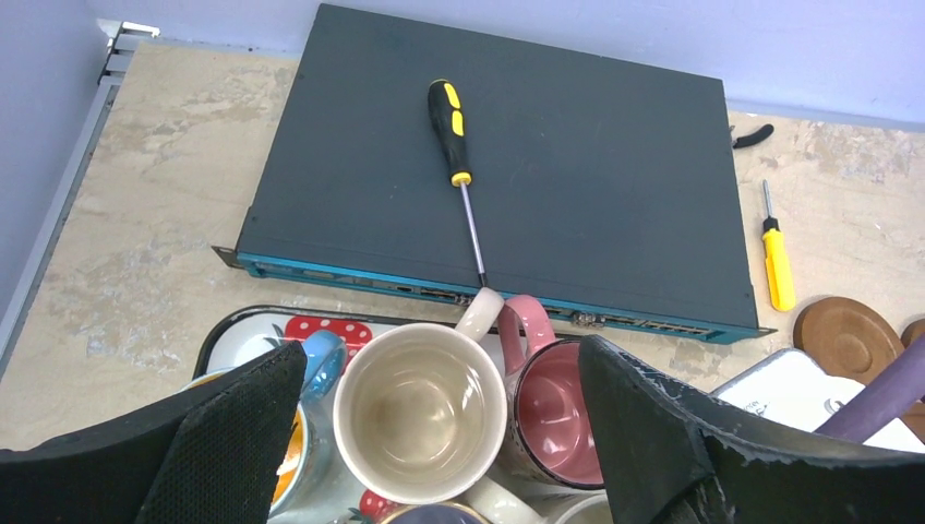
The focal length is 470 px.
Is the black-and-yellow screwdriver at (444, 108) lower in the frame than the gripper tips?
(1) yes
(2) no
2
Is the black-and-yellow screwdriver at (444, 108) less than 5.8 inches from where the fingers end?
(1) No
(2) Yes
1
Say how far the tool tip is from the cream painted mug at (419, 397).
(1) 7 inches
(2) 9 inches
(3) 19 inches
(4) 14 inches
2
